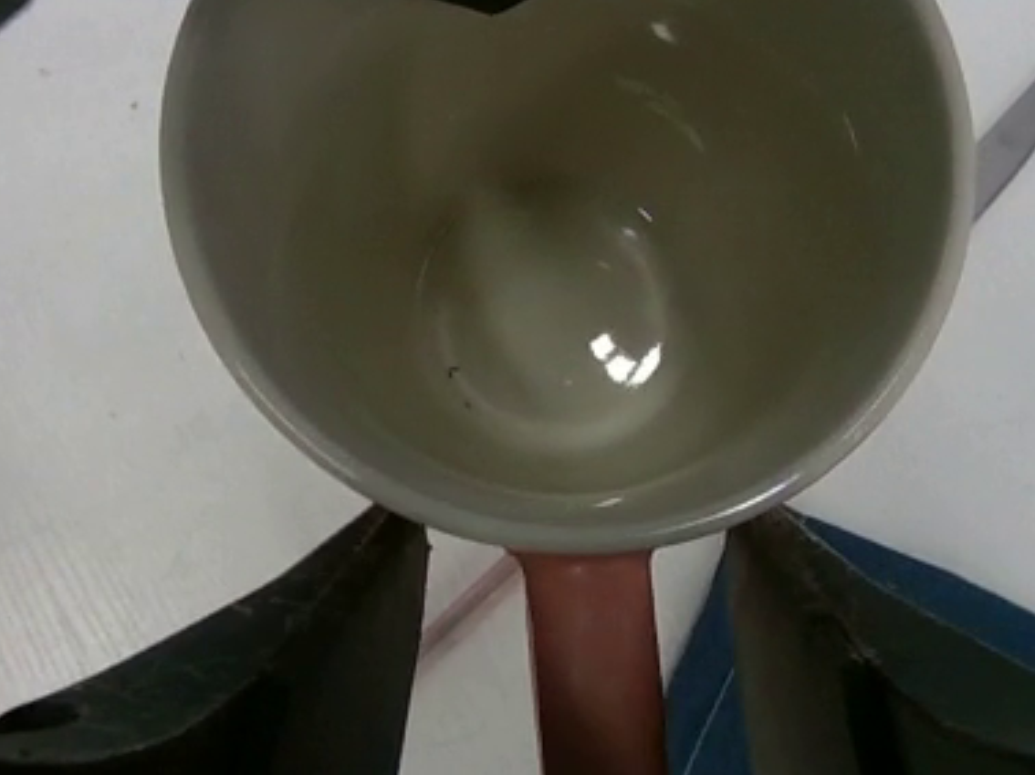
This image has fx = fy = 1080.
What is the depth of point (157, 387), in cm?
32.6
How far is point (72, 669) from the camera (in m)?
0.308
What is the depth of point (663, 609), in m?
0.332
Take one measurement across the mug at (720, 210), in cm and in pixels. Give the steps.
Physical span ~ 8.0 cm
Endpoints: (337, 476), (951, 50)
Span in the image = sqrt((951 - 337)**2 + (476 - 50)**2) = 747 px
